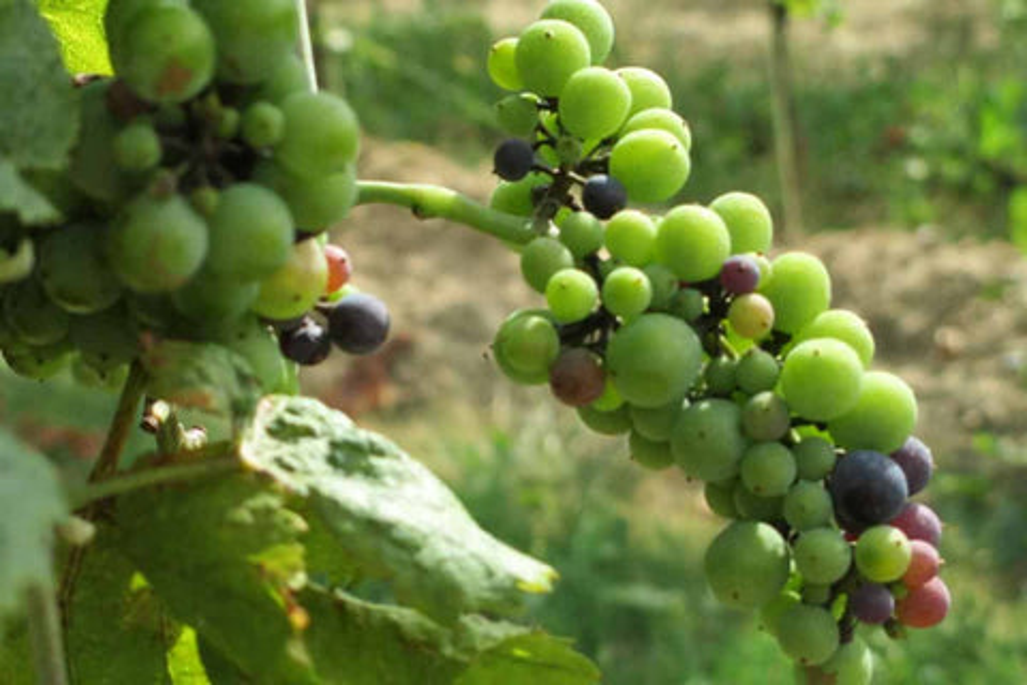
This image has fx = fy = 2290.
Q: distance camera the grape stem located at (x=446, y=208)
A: 440 millimetres
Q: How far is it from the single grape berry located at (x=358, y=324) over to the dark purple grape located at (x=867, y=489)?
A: 103 millimetres
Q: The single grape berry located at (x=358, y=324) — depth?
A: 448 millimetres
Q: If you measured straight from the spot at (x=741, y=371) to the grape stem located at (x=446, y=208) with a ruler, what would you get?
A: 65 millimetres
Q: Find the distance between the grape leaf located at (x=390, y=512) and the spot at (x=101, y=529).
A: 60 millimetres
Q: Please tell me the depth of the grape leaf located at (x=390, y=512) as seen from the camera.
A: 397 millimetres
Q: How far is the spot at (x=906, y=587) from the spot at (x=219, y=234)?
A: 158 millimetres
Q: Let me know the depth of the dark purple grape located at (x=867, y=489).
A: 437 millimetres
